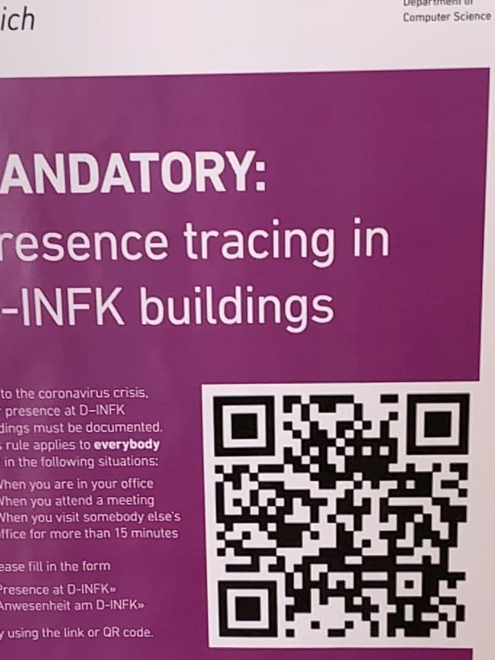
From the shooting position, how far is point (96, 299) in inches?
16.1

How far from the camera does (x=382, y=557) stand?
415 mm

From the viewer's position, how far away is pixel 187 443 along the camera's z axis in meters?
0.41

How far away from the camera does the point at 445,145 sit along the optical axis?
0.40m

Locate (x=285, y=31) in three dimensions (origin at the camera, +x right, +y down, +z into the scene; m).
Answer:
(0.01, -0.09, 0.40)

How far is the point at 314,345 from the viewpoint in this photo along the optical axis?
0.41 metres

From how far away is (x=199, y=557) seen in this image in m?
0.42

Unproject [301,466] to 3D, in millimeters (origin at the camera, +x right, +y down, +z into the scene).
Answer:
(19, 46, 414)

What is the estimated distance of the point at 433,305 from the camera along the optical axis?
403 millimetres

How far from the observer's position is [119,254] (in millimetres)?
407

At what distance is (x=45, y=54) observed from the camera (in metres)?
0.40

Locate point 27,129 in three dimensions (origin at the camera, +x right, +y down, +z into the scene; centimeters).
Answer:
(-7, -6, 40)
